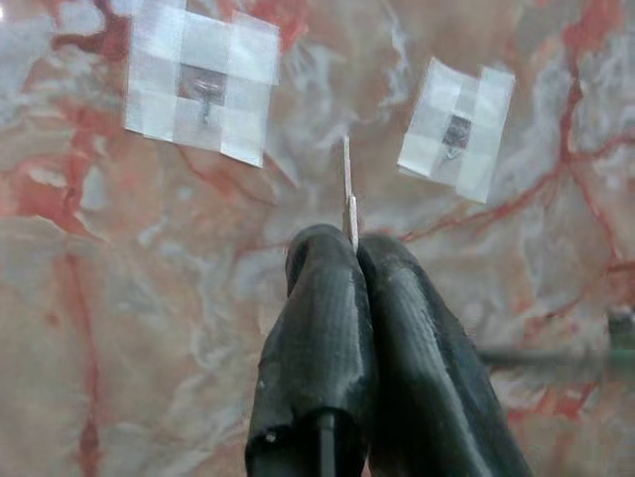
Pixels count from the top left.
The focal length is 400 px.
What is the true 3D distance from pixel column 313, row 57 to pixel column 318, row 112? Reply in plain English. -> The distance separating pixel column 313, row 57 and pixel column 318, row 112 is roughly 4.1 cm.
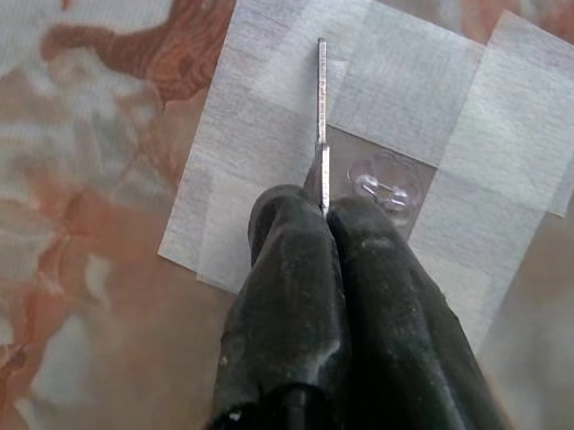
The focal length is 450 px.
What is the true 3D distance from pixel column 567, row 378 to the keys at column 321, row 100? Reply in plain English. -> The distance separating pixel column 567, row 378 and the keys at column 321, row 100 is roughly 11.7 cm.
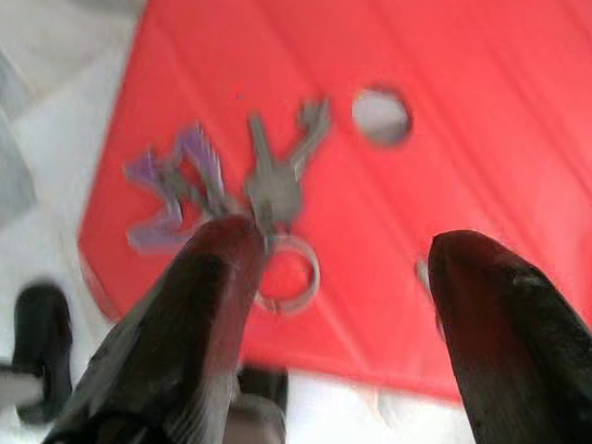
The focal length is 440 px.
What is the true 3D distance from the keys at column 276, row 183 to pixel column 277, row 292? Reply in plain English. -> The distance separating the keys at column 276, row 183 and pixel column 277, row 292 is roughly 5.0 cm.
